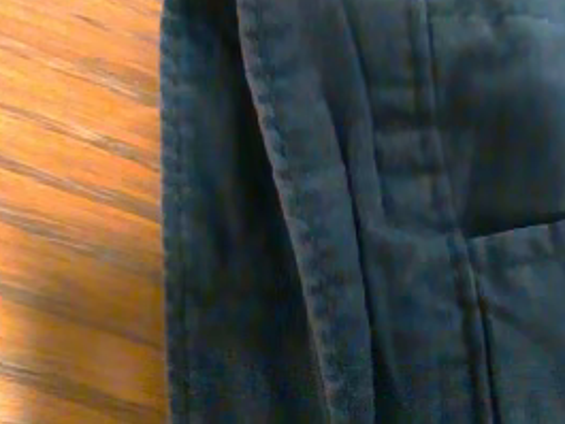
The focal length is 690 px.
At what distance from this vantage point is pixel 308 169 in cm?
12.0

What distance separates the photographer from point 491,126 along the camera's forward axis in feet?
0.415

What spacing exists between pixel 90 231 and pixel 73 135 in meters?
0.017

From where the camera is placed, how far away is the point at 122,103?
5.02 inches

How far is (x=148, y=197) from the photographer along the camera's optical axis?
12.5cm

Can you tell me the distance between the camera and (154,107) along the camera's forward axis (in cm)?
12.8

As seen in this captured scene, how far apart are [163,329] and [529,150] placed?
7.4 cm

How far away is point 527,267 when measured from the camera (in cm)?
12.3

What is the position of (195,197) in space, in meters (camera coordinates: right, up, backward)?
(-0.015, 0.002, -0.120)

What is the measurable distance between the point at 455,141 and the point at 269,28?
39 millimetres

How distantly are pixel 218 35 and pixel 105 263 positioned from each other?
44 millimetres

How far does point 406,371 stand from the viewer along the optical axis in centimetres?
11.7

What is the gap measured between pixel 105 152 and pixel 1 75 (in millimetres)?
22

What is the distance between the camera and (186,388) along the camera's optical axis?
0.378 feet

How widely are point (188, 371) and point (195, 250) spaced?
2.0 centimetres

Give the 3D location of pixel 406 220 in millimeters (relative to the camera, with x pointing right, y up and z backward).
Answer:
(22, -2, -122)

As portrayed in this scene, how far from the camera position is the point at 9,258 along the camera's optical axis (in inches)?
4.72

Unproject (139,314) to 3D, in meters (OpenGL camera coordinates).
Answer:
(-0.024, -0.018, -0.122)
